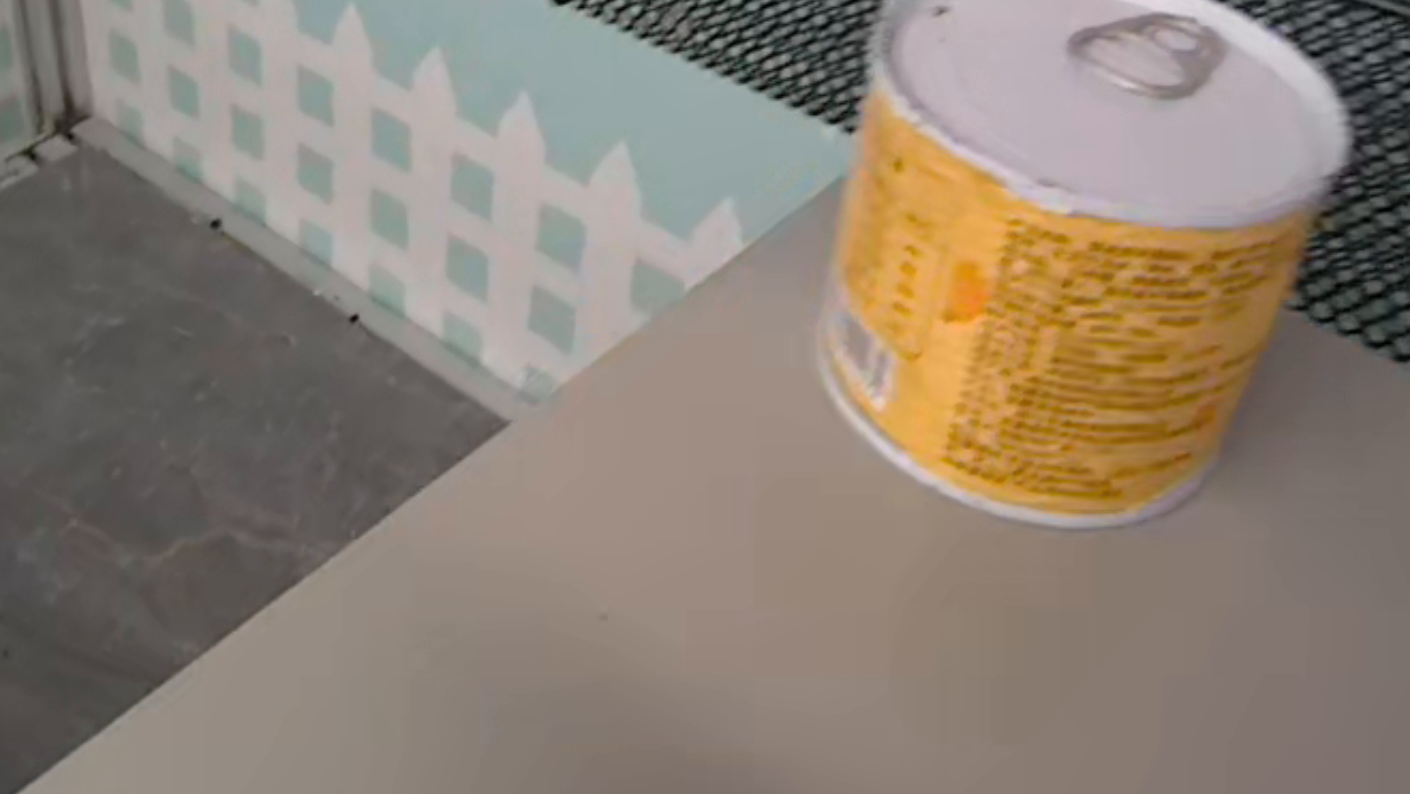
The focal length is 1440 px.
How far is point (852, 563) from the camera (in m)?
0.238
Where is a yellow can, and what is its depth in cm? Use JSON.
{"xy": [1096, 127], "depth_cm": 22.9}
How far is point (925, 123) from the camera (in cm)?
22.7
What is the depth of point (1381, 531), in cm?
24.7
